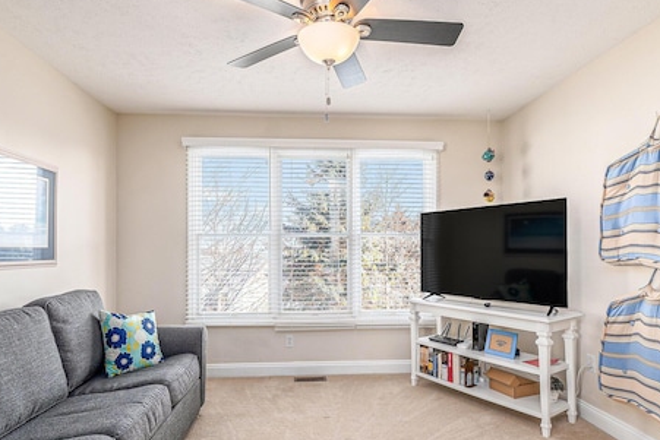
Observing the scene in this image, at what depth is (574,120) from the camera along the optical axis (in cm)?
310

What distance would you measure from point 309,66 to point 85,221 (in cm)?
215

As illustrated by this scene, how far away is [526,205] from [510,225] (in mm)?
191

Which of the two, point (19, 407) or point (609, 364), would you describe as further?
point (609, 364)

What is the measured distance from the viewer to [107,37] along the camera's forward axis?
2.54 metres

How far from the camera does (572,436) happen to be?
2.64 meters

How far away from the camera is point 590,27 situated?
247 centimetres

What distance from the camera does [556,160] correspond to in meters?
3.30

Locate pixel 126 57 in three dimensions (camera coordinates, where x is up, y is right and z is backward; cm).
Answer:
(106, -134, -279)

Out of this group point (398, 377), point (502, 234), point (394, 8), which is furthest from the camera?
point (398, 377)

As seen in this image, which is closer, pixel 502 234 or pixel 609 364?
pixel 609 364

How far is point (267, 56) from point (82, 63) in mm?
1478

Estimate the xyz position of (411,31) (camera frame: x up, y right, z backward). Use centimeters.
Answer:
(90, 39, -205)

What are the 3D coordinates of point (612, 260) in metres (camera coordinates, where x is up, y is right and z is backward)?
(-0.26, 1.74, -2.55)

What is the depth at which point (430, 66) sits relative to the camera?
117 inches

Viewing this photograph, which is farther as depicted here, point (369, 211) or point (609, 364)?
point (369, 211)

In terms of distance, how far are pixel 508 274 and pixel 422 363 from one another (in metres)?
1.11

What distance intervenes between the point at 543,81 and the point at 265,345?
3227 mm

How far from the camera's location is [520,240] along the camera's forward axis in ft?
9.98

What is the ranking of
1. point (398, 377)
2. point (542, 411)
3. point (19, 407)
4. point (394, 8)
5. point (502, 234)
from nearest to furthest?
point (19, 407)
point (394, 8)
point (542, 411)
point (502, 234)
point (398, 377)

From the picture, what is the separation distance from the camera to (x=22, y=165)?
8.40 feet

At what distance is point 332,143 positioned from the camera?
3.97 m

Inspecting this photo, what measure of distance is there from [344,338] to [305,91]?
2.25 metres
